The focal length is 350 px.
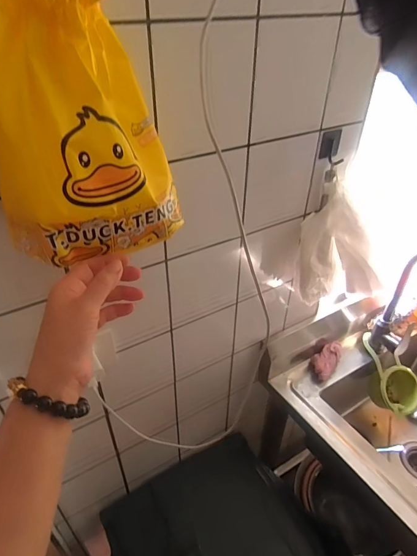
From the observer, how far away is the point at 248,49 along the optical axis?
465 mm

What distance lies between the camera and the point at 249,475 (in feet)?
2.685

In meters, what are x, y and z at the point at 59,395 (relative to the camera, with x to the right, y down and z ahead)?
(-0.119, 0.093, 0.267)

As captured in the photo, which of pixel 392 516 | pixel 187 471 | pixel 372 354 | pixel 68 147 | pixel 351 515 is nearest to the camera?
pixel 68 147

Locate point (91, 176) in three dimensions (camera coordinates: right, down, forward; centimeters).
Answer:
(-9.7, -8.3, 28.9)

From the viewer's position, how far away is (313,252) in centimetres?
66.8

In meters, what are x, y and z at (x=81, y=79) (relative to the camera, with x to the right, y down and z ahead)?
(-0.100, -0.154, 0.275)

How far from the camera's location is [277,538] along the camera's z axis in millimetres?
710

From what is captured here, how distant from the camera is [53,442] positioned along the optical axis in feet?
0.859

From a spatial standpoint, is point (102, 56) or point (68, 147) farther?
point (102, 56)

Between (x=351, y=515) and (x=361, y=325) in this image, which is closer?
(x=361, y=325)

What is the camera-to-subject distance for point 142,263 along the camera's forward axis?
537mm

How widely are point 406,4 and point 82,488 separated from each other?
2.993 ft

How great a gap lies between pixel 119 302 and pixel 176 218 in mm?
106

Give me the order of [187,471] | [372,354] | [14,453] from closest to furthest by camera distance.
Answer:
[14,453] → [187,471] → [372,354]

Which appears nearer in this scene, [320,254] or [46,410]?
[46,410]

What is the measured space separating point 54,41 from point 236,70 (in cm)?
27.9

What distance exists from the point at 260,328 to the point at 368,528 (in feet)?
2.642

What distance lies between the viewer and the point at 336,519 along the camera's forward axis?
1110 millimetres

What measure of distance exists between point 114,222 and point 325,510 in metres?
1.240

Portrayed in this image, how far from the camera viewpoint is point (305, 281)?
69.2 centimetres

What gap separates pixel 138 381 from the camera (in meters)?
0.658

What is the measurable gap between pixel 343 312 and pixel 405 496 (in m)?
0.468
